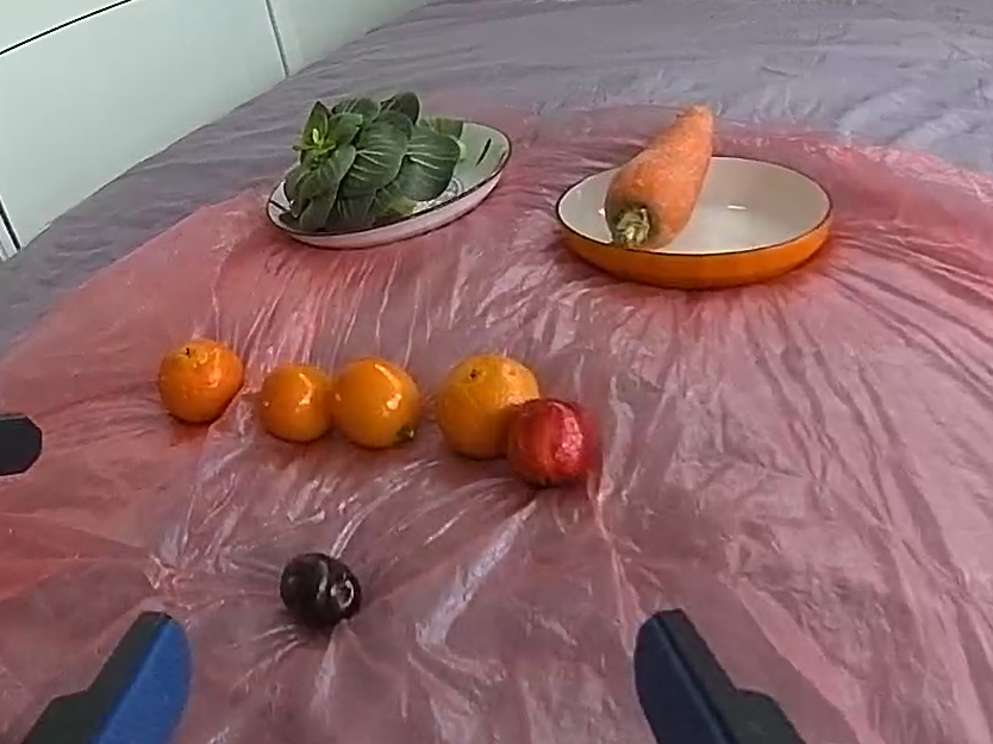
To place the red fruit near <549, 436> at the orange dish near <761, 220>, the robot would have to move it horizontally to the right in the image.
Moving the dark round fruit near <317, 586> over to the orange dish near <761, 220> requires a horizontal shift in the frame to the right.
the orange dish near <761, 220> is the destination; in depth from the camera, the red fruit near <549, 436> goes farther
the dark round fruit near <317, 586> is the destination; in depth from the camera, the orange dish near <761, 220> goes closer
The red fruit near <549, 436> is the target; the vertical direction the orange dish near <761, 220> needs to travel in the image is down.
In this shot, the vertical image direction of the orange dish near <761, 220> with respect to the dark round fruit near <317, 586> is up.
